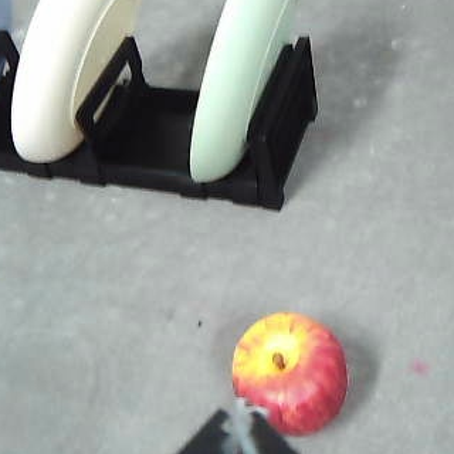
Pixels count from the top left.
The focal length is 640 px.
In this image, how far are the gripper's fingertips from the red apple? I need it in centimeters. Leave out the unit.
24.0
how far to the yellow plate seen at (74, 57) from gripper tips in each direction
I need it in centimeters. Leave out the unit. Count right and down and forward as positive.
(-11.7, -6.7, +36.4)
